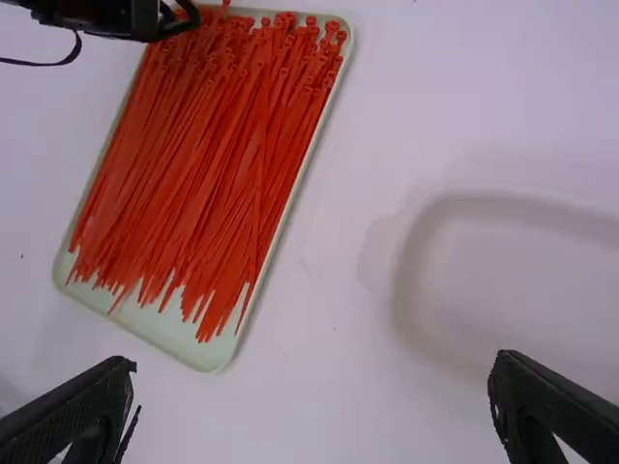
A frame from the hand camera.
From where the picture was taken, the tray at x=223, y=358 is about 35.5 cm away.
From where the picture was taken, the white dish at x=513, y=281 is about 28.7 cm away.
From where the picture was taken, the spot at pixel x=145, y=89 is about 44.7 cm away.
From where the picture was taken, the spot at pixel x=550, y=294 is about 27.7 cm away.
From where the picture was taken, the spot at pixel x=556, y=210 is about 26.4 cm away.
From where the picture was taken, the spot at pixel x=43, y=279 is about 45.6 cm away.
